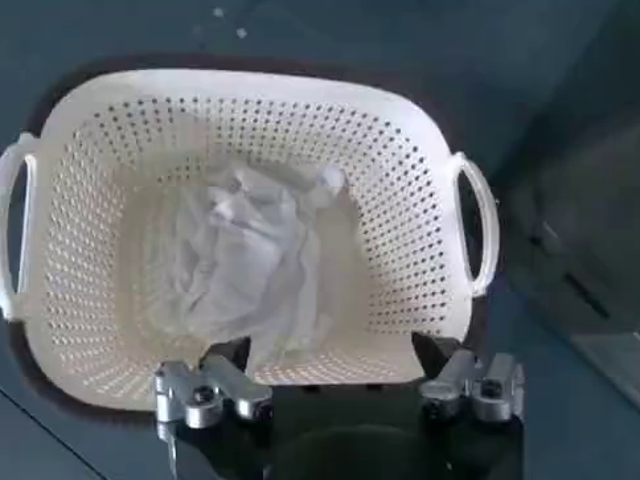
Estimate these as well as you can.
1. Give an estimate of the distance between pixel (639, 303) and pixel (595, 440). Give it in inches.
9.4
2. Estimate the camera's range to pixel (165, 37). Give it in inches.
25.0
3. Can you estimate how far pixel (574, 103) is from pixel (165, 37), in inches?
28.2
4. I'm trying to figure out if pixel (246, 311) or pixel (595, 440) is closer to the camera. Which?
pixel (246, 311)
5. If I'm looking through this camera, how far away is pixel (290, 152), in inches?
21.5
